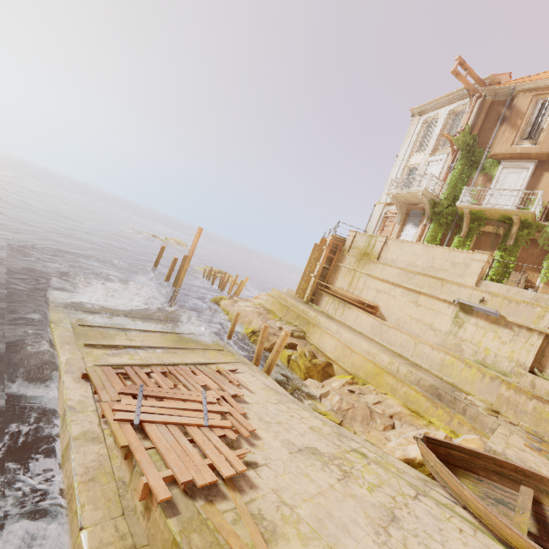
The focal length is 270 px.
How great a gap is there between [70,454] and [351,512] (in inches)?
208

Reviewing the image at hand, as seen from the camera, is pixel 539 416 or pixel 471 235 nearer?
pixel 539 416

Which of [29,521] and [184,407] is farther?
[184,407]

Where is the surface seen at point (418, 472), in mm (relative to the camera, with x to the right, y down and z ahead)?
(3584, 4932, 6848)

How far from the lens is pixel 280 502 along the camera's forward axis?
4879mm

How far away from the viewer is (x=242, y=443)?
21.0 ft

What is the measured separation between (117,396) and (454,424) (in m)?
10.4

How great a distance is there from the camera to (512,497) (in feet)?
19.3

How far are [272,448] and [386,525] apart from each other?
8.55ft

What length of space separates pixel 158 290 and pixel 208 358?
42.7ft

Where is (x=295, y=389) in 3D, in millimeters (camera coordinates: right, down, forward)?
(959, 5228, 12531)

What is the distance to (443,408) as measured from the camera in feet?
31.4

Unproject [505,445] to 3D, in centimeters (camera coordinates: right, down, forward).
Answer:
(581, 430, 689)

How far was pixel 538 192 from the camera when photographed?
13969 mm

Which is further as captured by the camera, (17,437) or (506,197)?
(506,197)

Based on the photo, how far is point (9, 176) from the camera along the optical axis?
73.2 meters

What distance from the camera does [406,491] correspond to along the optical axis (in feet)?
19.7

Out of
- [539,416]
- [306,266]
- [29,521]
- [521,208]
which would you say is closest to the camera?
[29,521]

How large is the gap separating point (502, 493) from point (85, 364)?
11.1m

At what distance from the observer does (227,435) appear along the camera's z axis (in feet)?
20.1

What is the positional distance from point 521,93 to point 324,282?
644 inches

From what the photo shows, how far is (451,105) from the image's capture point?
66.9ft

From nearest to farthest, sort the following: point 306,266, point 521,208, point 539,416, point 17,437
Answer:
point 17,437, point 539,416, point 521,208, point 306,266
